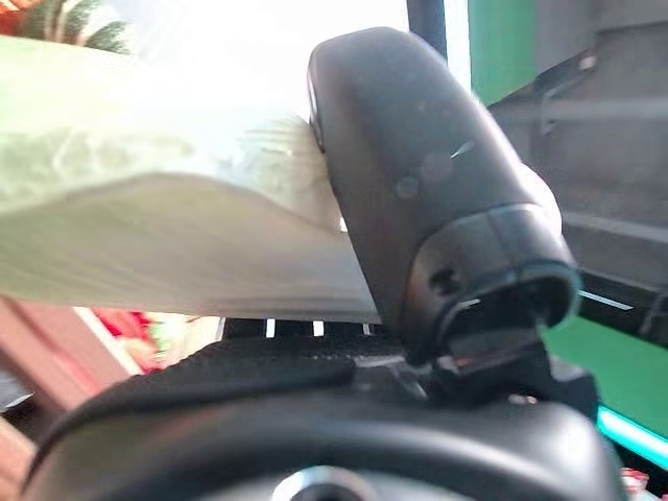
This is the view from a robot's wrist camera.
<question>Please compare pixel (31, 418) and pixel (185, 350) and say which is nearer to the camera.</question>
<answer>pixel (31, 418)</answer>
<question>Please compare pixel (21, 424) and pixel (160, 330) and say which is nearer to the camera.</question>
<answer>pixel (21, 424)</answer>
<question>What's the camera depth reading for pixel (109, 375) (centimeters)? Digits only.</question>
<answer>44.4</answer>
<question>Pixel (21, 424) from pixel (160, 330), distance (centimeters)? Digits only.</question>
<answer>26.3</answer>
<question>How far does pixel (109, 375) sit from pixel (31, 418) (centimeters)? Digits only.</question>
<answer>13.2</answer>
